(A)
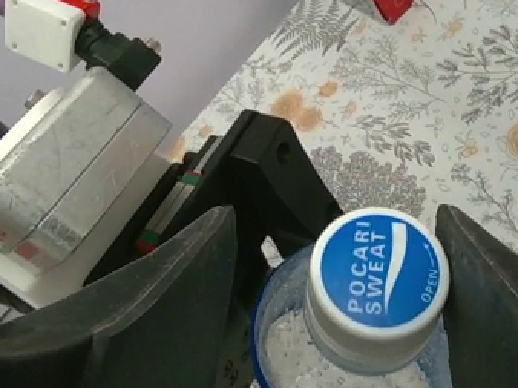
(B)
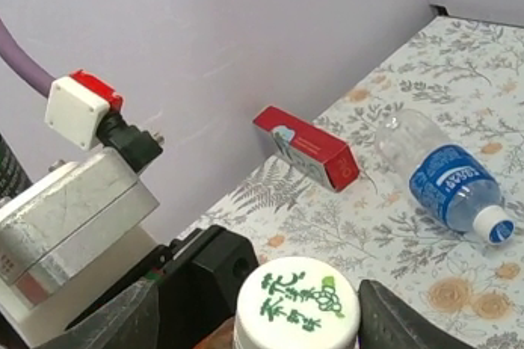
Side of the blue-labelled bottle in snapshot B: right.
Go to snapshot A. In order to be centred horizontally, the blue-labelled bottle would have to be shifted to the left.
